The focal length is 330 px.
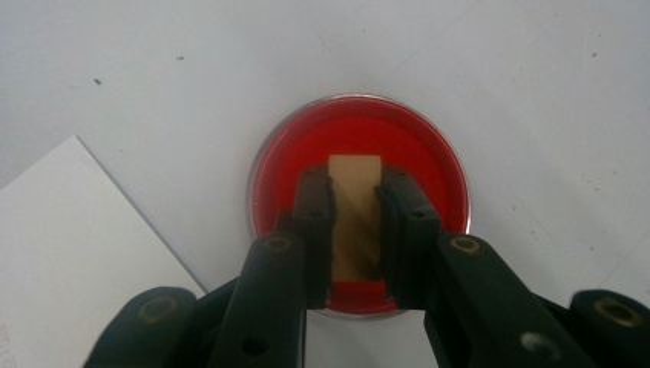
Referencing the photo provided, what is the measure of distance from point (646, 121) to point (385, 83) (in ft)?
0.38

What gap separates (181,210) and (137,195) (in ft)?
0.06

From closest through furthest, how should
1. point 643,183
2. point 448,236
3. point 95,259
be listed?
point 448,236 < point 95,259 < point 643,183

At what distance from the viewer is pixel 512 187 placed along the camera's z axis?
13.6 cm

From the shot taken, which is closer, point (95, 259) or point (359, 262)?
point (359, 262)

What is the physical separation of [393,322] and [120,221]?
10.7 centimetres

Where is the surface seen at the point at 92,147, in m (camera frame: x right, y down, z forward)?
(-0.088, -0.014, 0.125)

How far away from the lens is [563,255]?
133 mm

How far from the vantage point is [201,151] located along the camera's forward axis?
12.8 cm

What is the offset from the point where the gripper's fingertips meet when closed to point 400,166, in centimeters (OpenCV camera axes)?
(1.9, -1.3, 0.8)

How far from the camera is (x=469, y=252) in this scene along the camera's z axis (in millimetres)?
69

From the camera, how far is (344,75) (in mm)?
138

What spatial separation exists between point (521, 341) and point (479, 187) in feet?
0.32

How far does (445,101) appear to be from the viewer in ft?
0.46

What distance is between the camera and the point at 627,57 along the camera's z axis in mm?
150

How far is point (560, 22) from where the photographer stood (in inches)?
5.93

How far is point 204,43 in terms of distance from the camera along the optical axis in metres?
0.14

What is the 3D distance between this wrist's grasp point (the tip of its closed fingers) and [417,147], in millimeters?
33

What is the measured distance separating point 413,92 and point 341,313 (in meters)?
0.09

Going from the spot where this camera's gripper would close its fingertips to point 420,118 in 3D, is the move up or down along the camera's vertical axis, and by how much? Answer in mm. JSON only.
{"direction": "up", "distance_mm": 30}

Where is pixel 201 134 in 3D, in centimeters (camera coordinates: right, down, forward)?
(-4.8, -1.9, 12.9)

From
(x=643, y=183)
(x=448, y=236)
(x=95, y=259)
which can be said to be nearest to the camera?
(x=448, y=236)

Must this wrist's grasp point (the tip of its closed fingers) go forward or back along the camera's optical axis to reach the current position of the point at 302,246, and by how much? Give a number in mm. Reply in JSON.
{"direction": "back", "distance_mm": 40}

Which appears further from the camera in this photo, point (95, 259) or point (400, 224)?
point (95, 259)

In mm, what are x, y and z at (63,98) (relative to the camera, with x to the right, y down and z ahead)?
(-101, -33, 128)

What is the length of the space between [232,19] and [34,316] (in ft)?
0.43

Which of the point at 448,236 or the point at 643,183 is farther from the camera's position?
the point at 643,183
